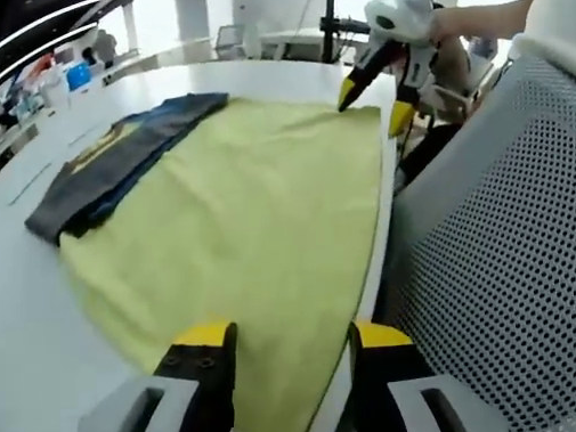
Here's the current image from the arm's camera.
- depth of the point at <113, 133>
Round it. Reply in plain English.
- It's roughly 29 cm from the lens.
- i need the depth for the point at <258, 117>
Round it. Reply in plain English.
- Somewhere near 31 cm.
- Say which is more distant from the camera: the point at <172, 48> or the point at <261, 390>. Reply in plain English.
- The point at <172, 48> is further away.
- Which of the point at <390, 81> and the point at <307, 285> is at the greater distance from the camera? Reply in plain English.
- The point at <390, 81> is further away.
- What is the Euclidean distance between the point at <261, 390> and the point at <322, 366>? Round it. Reply in plain English.
- That's roughly 3 cm.
